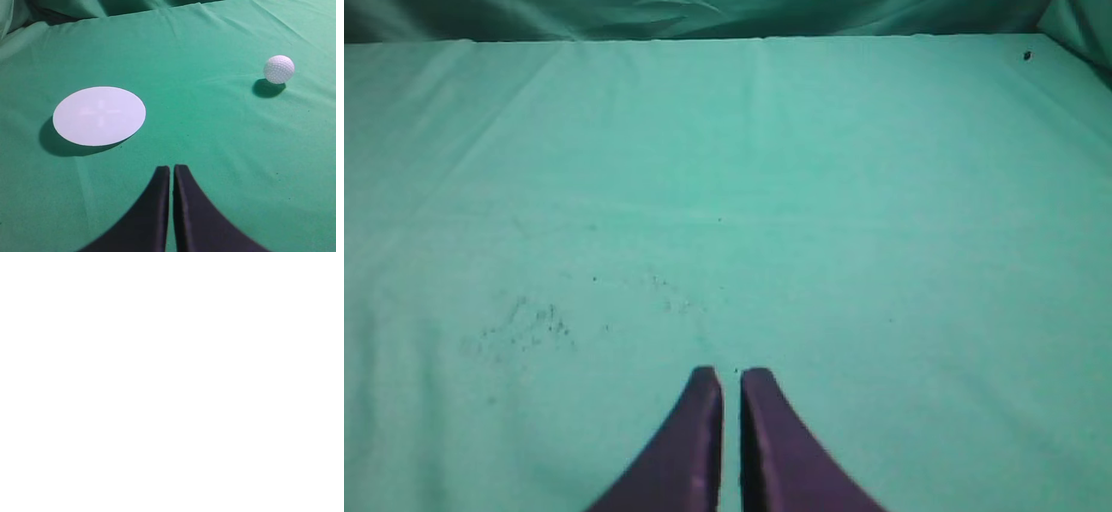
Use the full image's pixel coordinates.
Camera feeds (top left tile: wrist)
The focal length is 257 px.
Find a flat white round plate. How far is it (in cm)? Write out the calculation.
Pixel: (99, 116)
Edge pixels: (53, 116), (145, 116)
Size in the image = 145 - 53 = 92 px
True size ≈ 11.9 cm
Depth = focal length × true size / size in the image = 257 × 11.9 / 92 = 33.2 cm
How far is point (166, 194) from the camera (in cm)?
9.0
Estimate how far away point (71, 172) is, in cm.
28.2
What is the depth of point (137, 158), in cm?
29.0
